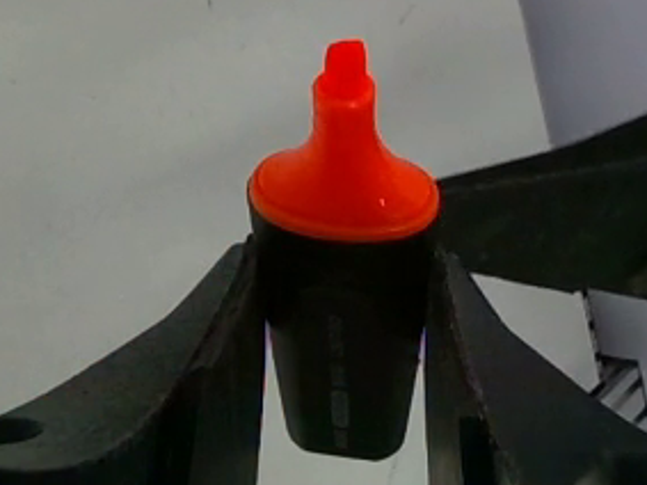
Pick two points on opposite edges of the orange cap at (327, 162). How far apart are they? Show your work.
True size: about 2.0 cm
Endpoints: (252, 203), (377, 137)
Size in the image = sqrt((377 - 252)^2 + (203 - 137)^2) = 141 px
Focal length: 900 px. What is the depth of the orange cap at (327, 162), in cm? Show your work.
Distance = focal length * true size / size in the image = 900 * 2.0 / 141 = 12.8 cm
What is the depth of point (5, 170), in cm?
39.9
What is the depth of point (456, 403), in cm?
8.5
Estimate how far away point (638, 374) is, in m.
0.763
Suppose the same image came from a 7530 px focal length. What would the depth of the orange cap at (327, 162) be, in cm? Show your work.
Distance = focal length * true size / size in the image = 7530 * 2.0 / 141 = 106.8 cm
